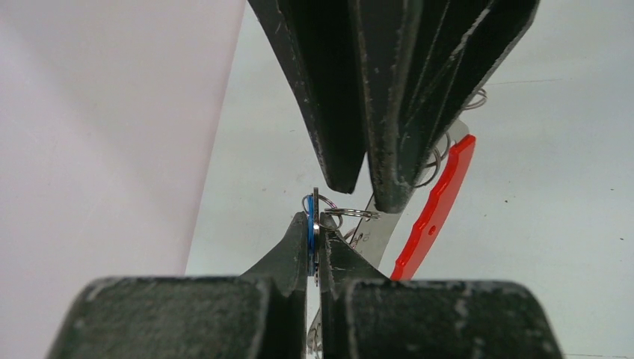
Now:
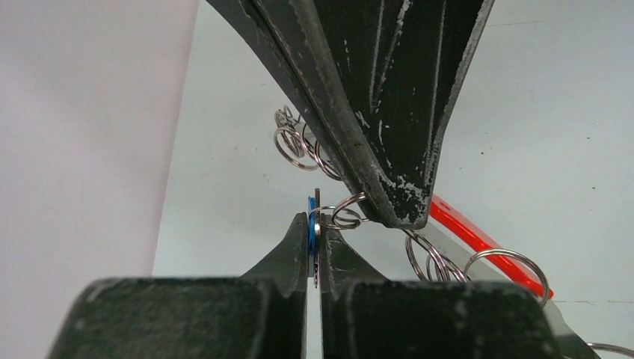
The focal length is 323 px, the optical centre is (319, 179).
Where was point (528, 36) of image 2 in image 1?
[545, 92]
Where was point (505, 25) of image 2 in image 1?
[522, 82]
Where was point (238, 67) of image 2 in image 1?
[269, 114]
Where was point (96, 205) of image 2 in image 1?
[130, 240]
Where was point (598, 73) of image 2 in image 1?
[616, 128]
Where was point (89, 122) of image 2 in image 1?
[131, 163]
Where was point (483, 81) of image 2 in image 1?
[503, 133]
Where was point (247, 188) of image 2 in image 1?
[274, 228]
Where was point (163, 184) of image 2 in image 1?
[192, 221]
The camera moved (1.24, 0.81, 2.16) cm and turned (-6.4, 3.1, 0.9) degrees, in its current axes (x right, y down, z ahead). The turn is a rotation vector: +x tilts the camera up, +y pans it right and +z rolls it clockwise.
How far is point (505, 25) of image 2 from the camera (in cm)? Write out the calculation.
Match in image 1: (522, 82)
Lens distortion: small
With the camera's turn undone = (522, 82) rotated by (6.4, -3.1, -0.9) degrees = (504, 42)
Parallax in y = 42 - 25 = 17 px
Pixels from centre = 42 - 179 = -137 px
Depth = (focal length · move down - pixels from centre · move ahead) / parallax = (323 · 0.81 - (-137) · 2.16) / 17 = (261.63 - (-295.92)) / 17 = 557.55 / 17 = 32.8 cm
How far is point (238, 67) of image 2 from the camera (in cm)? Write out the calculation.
Match in image 1: (269, 114)
Lens distortion: small
With the camera's turn undone = (269, 114) rotated by (6.4, -3.1, -0.9) degrees = (248, 76)
Parallax in x = 248 - 238 = 10 px
Pixels from centre = 248 - 319 = -71 px
Depth = (focal length · move right - pixels from centre · move ahead) / parallax = (323 · 1.24 - (-71) · 2.16) / 10 = (400.52 - (-153.36)) / 10 = 553.88 / 10 = 55.4 cm
